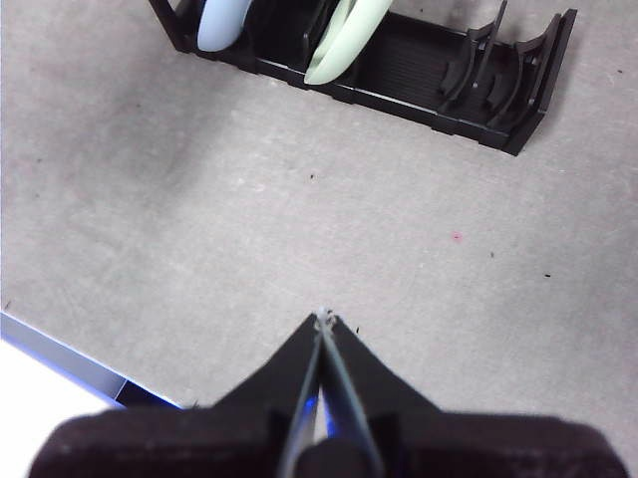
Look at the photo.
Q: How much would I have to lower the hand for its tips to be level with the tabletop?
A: 295 millimetres
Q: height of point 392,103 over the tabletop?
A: 16 millimetres
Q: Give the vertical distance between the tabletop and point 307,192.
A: 0 millimetres
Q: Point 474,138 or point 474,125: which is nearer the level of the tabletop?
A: point 474,138
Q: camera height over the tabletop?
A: 430 millimetres
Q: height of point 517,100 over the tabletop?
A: 28 millimetres
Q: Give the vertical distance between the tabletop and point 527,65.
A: 30 millimetres
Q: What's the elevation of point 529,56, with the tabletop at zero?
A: 31 millimetres
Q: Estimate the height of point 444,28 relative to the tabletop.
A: 19 millimetres
